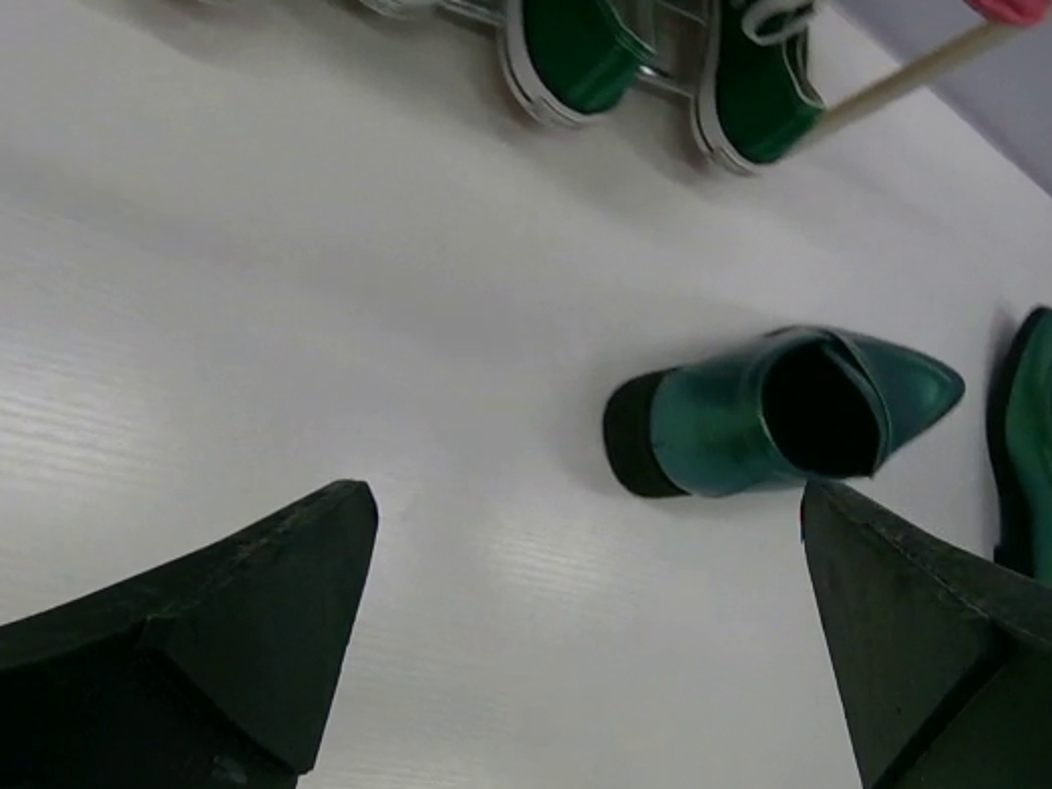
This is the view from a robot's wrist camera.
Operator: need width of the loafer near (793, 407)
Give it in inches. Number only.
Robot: 3.2
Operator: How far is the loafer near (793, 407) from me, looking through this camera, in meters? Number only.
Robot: 0.467
